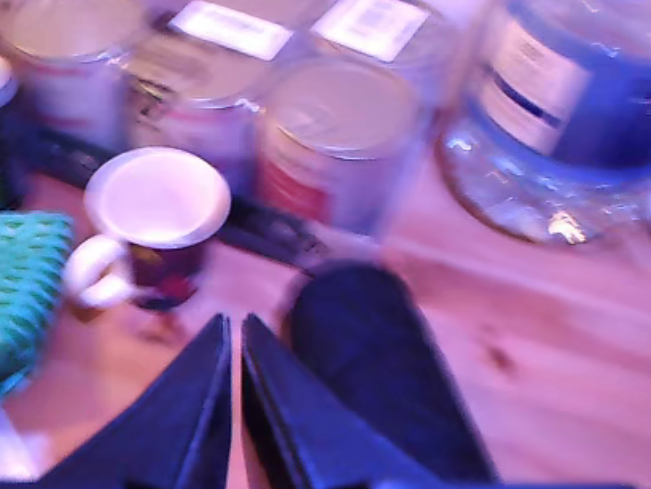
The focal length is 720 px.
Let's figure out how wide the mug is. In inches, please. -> 2.9in.
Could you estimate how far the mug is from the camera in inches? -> 17.9in.
